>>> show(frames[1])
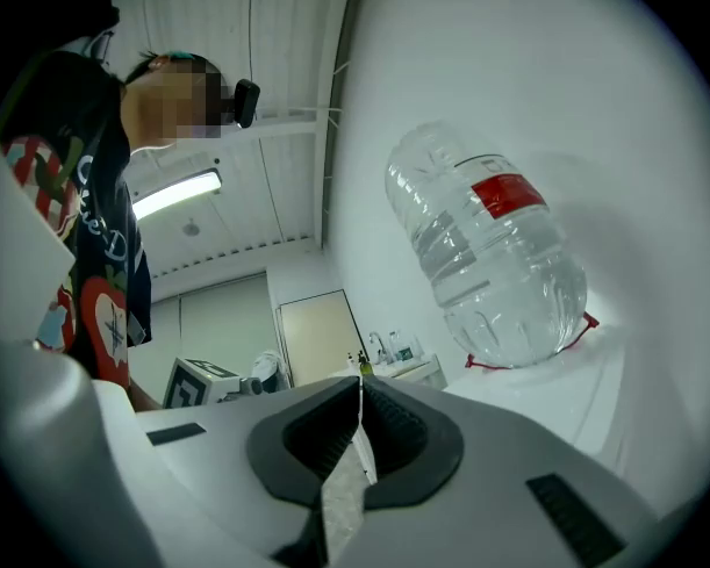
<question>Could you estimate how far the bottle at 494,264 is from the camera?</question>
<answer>0.17 m.</answer>
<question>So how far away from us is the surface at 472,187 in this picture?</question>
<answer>The depth is 0.19 m.</answer>
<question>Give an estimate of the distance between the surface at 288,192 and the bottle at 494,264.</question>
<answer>Around 2.33 m.</answer>
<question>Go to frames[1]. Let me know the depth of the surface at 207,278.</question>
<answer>Depth: 2.38 m.</answer>
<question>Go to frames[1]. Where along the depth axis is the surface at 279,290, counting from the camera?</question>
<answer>That's 2.42 m.</answer>
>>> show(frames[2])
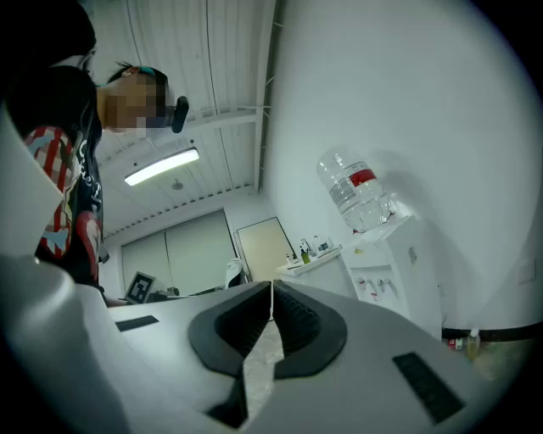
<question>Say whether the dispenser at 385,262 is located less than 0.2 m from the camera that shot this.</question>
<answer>No</answer>
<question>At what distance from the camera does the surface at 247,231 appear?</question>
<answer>It's about 2.53 m away.</answer>
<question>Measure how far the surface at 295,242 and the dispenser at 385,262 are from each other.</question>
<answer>Roughly 1.81 m in a straight line.</answer>
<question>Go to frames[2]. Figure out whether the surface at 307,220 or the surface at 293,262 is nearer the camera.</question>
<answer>I'd say the surface at 307,220.</answer>
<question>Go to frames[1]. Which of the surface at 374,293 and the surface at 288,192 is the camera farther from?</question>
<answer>It's the surface at 288,192.</answer>
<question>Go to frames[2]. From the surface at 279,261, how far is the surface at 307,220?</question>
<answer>Best guess: 1.10 m.</answer>
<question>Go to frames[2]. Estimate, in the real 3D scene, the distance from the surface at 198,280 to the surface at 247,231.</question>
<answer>Estimated: 1.52 m.</answer>
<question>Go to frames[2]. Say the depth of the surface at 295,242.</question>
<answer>Its depth is about 2.13 m.</answer>
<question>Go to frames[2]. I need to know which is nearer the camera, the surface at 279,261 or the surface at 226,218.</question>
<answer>The surface at 279,261 is nearer the lens.</answer>
